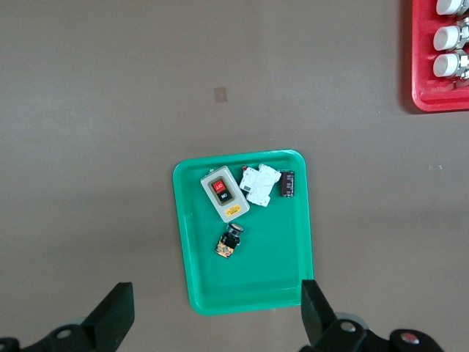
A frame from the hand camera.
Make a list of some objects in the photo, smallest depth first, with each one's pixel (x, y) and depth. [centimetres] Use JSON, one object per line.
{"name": "white plastic part", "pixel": [445, 38], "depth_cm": 52.4}
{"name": "white-capped bottle", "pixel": [455, 64], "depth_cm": 52.6}
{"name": "white plastic part", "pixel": [445, 65], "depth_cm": 53.4}
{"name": "white plastic part", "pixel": [220, 186], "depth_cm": 53.8}
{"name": "white plastic part", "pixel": [259, 183], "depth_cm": 55.7}
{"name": "red plastic tray", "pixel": [429, 92], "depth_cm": 57.1}
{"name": "green plastic tray", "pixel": [270, 265], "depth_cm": 61.3}

